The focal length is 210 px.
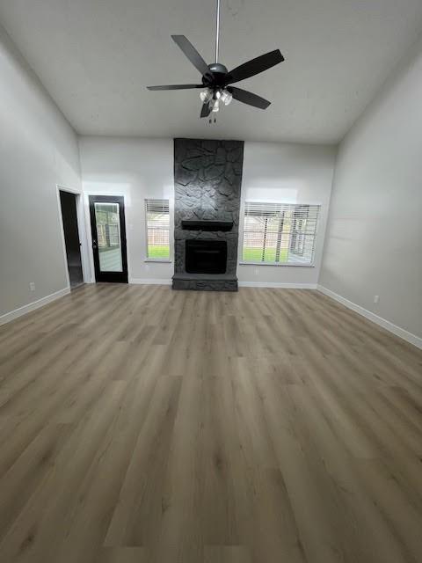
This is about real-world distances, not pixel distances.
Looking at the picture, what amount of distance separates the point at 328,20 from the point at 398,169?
7.17 feet

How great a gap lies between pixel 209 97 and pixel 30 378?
10.7 feet

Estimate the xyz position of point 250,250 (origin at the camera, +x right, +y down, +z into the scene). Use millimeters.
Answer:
(984, -785, 5328)

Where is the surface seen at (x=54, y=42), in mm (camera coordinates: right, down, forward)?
(-2257, -3433, 3045)

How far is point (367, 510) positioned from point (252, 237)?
15.7 feet

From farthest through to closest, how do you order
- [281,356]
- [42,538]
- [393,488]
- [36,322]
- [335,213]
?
[335,213], [36,322], [281,356], [393,488], [42,538]

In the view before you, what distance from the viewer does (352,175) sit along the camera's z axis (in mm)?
4242

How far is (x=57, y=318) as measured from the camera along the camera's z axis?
327 centimetres

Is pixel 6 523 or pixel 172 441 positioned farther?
pixel 172 441

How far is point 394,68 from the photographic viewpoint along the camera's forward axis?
325 centimetres

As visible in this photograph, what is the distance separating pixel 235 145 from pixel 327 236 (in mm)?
3033

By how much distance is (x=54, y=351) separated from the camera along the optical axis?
95.6 inches

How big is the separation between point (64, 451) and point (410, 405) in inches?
106

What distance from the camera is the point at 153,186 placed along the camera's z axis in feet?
16.3

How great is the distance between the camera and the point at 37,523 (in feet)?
3.33

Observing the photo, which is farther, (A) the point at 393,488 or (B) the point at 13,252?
(B) the point at 13,252

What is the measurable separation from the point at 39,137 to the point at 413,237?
6109 mm

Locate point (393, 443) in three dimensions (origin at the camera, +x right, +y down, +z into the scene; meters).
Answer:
(1.28, 1.14, 1.48)

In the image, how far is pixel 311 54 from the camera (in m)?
3.10

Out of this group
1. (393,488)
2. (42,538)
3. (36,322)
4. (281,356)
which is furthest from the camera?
(36,322)

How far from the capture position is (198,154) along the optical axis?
4.86m

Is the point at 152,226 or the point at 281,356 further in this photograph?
the point at 152,226

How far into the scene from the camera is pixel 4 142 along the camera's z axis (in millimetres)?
3006
